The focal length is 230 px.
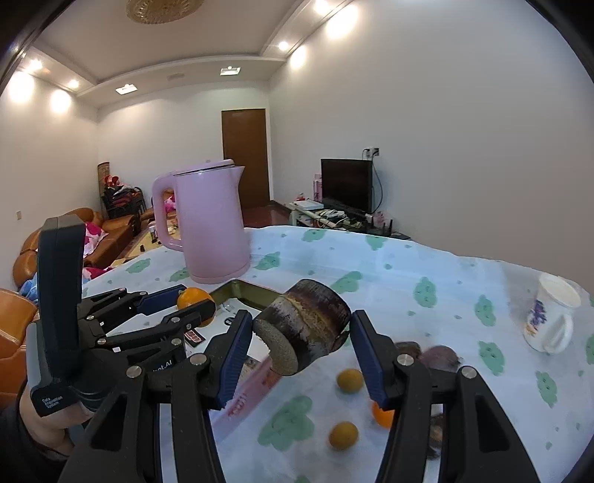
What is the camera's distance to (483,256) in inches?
40.13

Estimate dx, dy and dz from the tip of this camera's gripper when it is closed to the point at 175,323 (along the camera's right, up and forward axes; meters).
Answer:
(-0.093, -0.013, 0.015)

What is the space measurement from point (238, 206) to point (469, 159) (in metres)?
1.32

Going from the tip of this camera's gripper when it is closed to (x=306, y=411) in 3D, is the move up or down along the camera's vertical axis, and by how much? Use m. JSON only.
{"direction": "down", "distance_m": 0.117}

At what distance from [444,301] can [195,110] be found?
15.272 ft

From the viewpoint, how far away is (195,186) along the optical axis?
0.36m

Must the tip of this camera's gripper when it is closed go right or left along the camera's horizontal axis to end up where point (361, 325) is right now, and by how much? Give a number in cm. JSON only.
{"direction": "right", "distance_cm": 2.7}

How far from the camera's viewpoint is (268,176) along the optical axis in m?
4.33

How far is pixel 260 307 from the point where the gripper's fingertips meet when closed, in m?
0.23

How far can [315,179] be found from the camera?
2590 mm

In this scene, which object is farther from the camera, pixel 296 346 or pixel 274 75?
pixel 274 75

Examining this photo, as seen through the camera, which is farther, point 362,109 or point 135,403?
point 362,109

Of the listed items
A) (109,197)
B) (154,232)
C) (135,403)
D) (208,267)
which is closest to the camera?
(135,403)

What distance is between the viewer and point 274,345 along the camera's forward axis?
0.11 m

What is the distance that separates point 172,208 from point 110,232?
1.03 metres

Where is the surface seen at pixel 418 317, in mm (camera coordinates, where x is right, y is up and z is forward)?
(180, -93, 307)

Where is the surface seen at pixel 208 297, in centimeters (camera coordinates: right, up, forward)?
(-8.7, -3.9, 20.2)

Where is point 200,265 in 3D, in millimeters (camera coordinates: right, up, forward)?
(-195, -18, 416)

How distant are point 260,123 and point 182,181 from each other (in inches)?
171.10

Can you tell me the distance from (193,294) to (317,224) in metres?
1.93

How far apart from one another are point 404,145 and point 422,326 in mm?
1546

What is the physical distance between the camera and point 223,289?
0.33 m

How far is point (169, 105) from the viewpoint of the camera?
305.6cm

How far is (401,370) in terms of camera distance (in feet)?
0.22

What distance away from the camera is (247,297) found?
1.160ft

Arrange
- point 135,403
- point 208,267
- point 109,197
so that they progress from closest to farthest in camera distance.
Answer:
1. point 135,403
2. point 208,267
3. point 109,197

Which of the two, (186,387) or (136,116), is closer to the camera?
(186,387)
